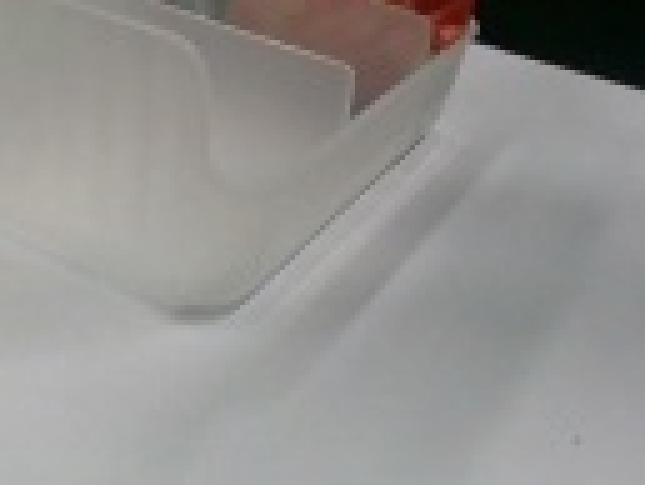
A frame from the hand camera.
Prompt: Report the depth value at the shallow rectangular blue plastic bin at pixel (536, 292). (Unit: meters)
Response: no shallow rectangular blue plastic bin visible

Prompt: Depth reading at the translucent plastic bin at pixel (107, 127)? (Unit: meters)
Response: ~0.31 metres

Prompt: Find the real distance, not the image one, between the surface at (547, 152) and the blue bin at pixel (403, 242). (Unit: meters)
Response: can't see any blue bin

